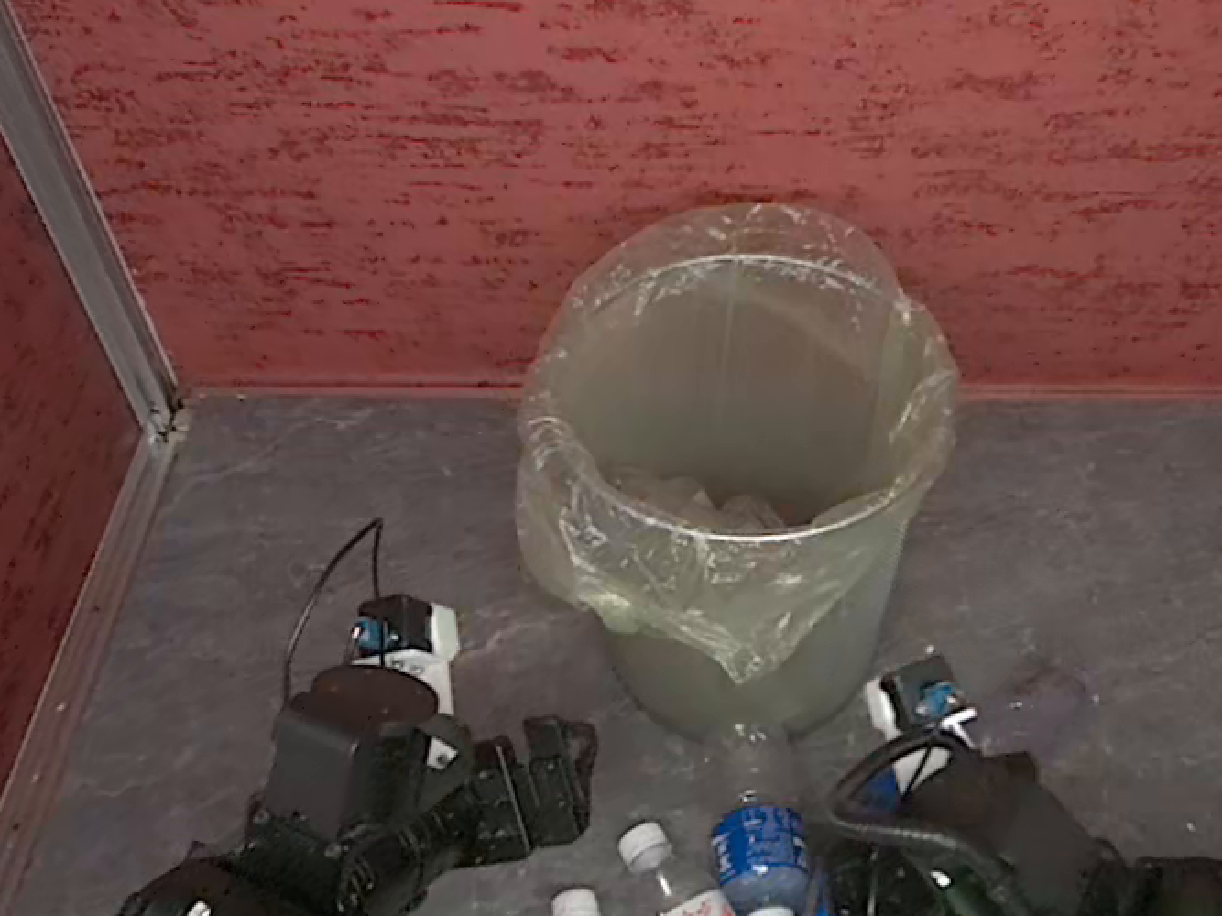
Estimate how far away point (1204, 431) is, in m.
1.220
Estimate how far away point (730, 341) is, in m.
0.979
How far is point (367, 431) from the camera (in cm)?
122.1
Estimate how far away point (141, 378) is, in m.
1.236
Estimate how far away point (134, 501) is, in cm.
123.1
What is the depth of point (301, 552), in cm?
112.9
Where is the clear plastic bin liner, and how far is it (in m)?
(726, 403), 1.024 m
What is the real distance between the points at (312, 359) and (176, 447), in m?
0.148
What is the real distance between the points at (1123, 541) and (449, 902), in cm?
62.8
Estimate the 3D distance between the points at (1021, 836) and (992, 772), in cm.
4.1
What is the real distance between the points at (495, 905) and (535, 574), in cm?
24.7
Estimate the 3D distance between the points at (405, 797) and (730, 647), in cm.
26.4
